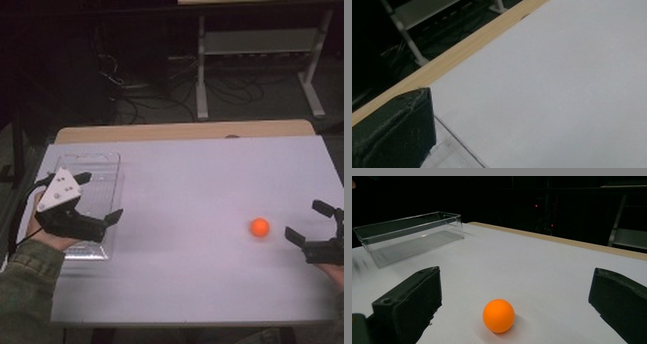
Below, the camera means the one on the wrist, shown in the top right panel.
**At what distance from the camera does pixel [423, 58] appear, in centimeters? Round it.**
170 cm

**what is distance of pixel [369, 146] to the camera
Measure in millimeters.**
59 mm

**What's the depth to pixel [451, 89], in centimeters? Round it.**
42 cm

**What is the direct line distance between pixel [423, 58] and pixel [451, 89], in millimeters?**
1352 mm

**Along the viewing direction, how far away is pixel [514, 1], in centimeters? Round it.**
206 cm

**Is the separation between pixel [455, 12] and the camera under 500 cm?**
yes

